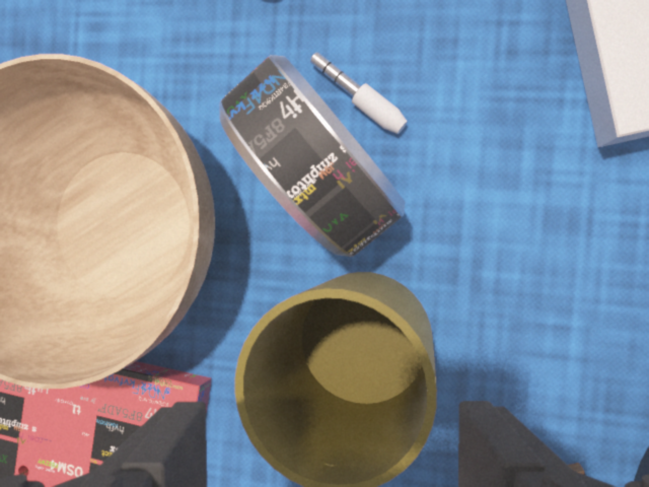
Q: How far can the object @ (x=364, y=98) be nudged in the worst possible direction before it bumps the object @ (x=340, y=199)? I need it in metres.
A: 0.012
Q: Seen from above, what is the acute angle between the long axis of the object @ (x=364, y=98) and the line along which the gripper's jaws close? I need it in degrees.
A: 40
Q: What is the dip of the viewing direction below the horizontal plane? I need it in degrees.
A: 79
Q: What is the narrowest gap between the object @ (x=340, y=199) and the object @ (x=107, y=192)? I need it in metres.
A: 0.018
